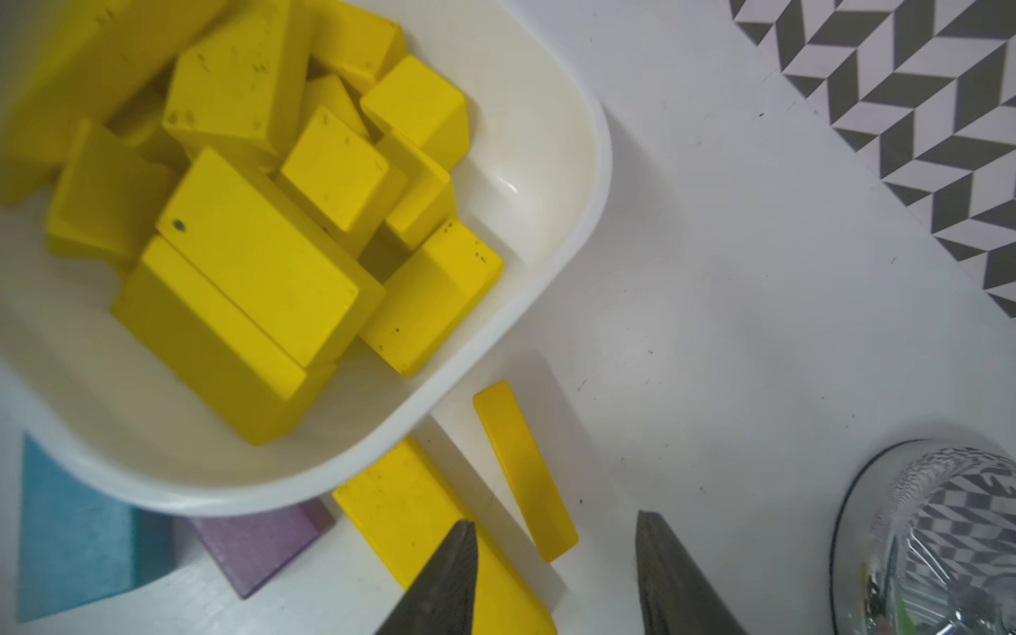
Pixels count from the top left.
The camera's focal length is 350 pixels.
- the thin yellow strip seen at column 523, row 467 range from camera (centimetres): 13.9
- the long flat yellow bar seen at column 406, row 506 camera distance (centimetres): 13.3
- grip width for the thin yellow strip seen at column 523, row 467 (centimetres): 1.6
